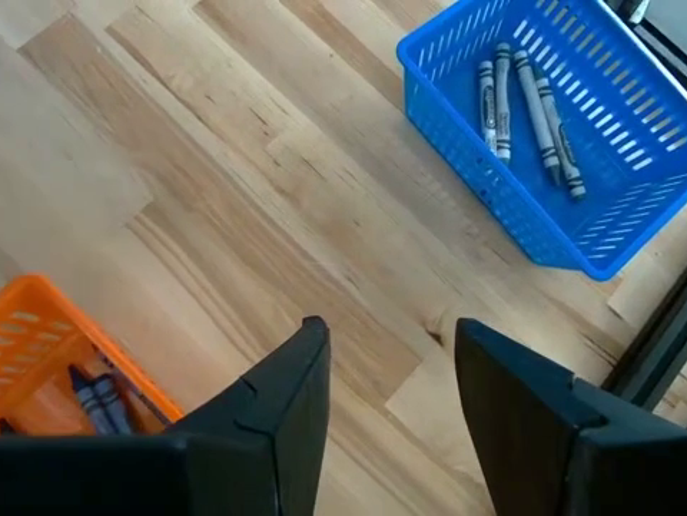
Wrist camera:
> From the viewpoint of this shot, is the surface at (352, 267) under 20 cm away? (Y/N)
N.
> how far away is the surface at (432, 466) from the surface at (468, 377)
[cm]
~17.7 cm
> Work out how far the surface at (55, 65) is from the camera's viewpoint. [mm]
Roughly 267 mm.
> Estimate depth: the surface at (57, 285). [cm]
Roughly 24.6 cm from the viewpoint.
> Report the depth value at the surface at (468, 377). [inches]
3.7 in, roughly.
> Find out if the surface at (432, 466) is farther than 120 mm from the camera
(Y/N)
Y.
